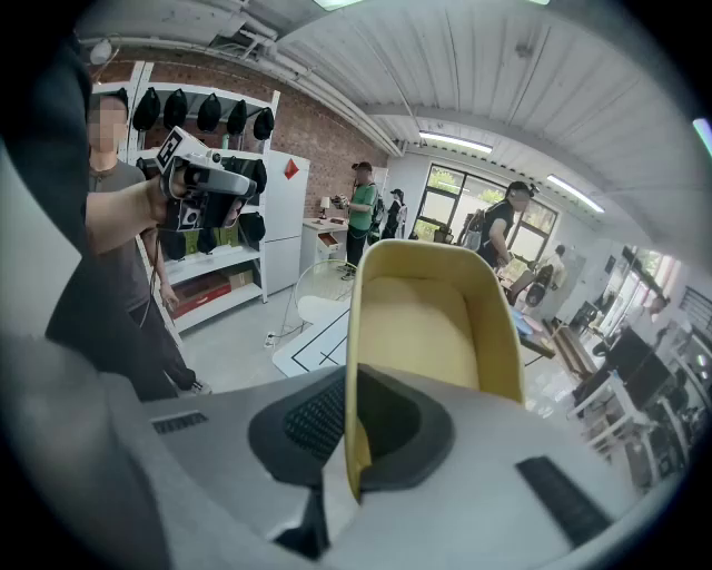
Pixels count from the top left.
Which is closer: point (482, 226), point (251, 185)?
point (251, 185)
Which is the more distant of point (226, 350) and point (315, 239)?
point (315, 239)
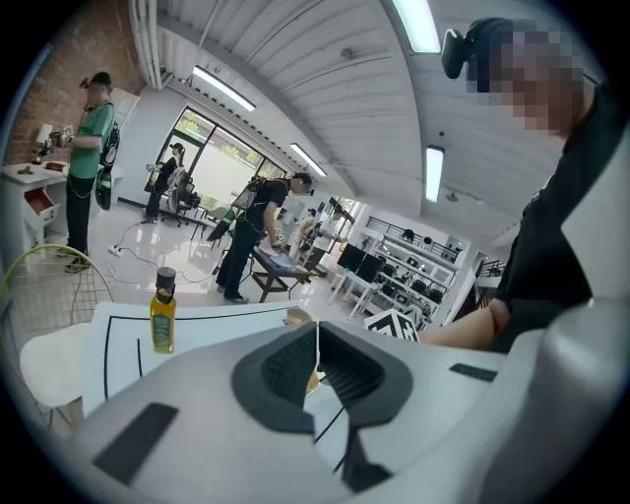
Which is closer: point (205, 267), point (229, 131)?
point (205, 267)
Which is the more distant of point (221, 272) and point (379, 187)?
point (379, 187)
